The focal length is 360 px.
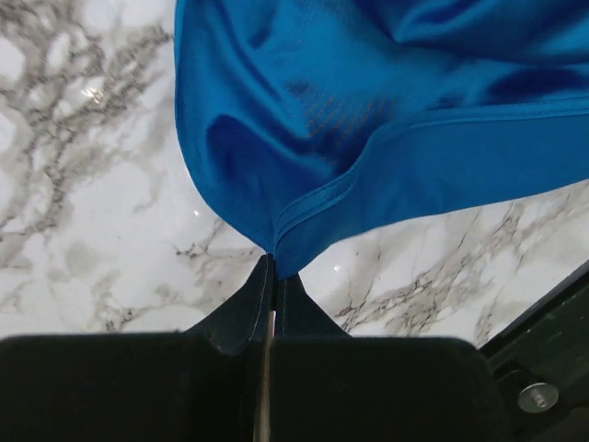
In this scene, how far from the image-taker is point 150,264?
0.248 metres

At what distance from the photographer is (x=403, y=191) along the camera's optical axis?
209 millimetres

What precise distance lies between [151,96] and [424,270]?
0.203 meters

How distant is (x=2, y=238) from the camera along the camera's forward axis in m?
0.243

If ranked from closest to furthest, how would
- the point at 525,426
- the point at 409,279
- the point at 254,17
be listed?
the point at 254,17, the point at 409,279, the point at 525,426

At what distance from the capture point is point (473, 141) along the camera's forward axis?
199mm

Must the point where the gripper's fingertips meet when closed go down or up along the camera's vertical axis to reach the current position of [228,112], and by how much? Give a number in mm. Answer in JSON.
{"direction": "up", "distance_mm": 82}

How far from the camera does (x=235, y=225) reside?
0.758 ft

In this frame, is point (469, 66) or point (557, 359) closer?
point (469, 66)

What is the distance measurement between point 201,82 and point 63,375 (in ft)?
0.631

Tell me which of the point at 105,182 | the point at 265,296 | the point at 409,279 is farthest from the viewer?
the point at 409,279

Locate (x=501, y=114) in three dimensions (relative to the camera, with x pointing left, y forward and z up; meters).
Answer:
(-0.113, 0.197, 0.061)

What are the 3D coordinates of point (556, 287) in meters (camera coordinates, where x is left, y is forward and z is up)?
(-0.179, 0.246, -0.043)

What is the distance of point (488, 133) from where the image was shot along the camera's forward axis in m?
0.198

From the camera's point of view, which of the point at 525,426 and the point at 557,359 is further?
the point at 525,426

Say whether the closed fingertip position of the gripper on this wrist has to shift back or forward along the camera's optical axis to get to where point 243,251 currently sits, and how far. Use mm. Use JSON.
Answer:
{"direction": "forward", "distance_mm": 93}

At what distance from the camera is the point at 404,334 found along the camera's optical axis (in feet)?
0.867

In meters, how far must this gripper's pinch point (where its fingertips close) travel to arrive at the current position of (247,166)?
0.087

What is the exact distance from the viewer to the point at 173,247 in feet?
0.794

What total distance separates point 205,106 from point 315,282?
13.2cm

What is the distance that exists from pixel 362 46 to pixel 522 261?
17.4cm

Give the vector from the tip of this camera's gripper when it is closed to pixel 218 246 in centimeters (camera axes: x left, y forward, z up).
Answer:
(4.6, 9.2, 0.5)

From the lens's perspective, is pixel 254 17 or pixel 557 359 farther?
pixel 557 359

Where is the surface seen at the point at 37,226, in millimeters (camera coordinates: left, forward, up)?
(174, 239, -1)

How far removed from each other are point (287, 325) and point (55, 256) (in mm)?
235

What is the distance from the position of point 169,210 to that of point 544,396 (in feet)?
1.033

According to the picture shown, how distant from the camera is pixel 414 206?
219 millimetres
